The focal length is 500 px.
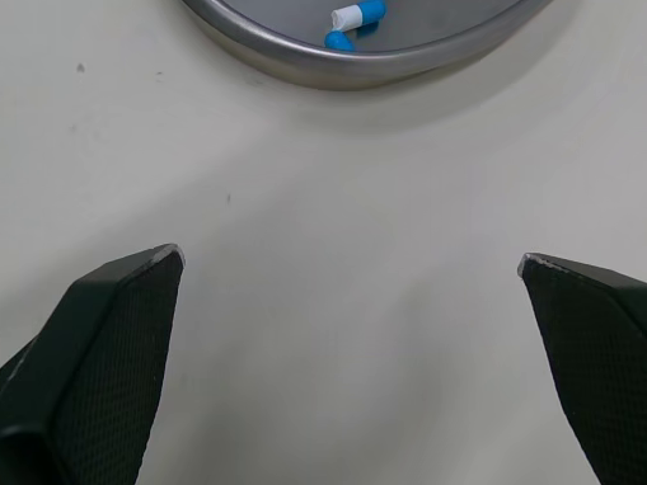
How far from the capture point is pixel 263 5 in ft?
0.54

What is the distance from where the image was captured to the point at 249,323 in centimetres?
13.4

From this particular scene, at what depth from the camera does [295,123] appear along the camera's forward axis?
157mm

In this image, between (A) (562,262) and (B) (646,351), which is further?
(A) (562,262)

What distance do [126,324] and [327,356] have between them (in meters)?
0.07

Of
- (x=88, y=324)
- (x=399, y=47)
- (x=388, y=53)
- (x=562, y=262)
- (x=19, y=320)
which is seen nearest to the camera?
(x=88, y=324)

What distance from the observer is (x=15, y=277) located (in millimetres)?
129

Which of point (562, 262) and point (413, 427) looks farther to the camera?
point (413, 427)

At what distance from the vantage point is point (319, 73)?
14.8 cm

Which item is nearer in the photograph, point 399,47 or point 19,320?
point 19,320

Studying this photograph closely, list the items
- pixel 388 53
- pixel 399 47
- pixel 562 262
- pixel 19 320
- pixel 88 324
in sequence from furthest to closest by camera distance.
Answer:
pixel 399 47
pixel 388 53
pixel 19 320
pixel 562 262
pixel 88 324

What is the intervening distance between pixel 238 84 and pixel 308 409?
100 millimetres

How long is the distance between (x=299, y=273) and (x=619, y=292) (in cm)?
8.6

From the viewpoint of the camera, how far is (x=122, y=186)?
0.14 meters

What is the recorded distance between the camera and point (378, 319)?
14.2 cm

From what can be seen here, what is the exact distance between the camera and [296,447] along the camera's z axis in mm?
125

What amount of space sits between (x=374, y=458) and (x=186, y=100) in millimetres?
117

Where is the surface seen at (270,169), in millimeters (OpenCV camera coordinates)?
(-16, -22, 151)

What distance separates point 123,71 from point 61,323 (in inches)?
4.30

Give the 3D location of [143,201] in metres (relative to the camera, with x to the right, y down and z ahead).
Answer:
(-0.052, -0.012, 0.141)

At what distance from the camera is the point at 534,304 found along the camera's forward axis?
0.326 feet

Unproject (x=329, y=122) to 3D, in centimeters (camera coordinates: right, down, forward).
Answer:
(0.2, -3.9, 15.9)

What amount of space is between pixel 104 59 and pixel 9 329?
0.274 ft
